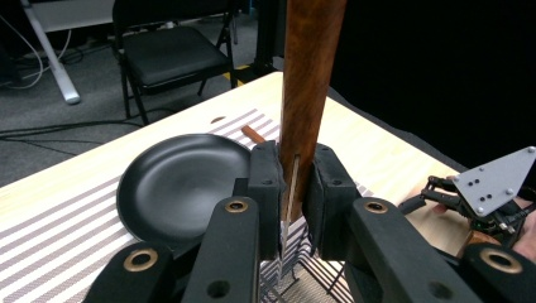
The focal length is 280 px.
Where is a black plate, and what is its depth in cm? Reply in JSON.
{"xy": [177, 179], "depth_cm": 41.7}
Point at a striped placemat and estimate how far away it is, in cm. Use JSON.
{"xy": [60, 246], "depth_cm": 34.0}
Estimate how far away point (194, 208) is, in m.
0.386
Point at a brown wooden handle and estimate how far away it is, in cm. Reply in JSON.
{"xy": [315, 15], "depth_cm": 5.9}
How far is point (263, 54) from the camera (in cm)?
170.7
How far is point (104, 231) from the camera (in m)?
0.358
